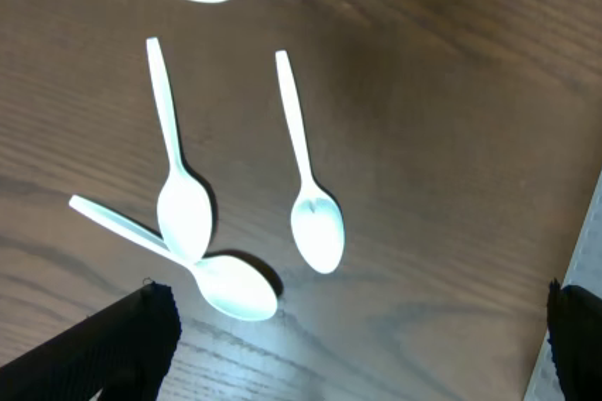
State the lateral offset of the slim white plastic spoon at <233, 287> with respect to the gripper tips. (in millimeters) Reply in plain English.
90mm left or so.
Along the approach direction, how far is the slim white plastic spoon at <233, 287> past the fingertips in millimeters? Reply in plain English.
Close to 179mm.
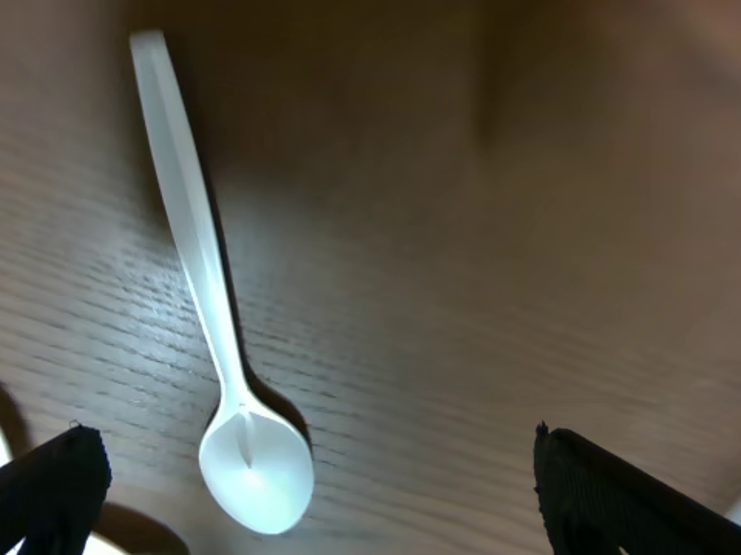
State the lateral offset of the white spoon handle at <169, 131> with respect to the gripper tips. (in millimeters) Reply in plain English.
37mm left or so.
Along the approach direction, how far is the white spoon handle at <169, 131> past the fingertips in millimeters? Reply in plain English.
Close to 60mm.
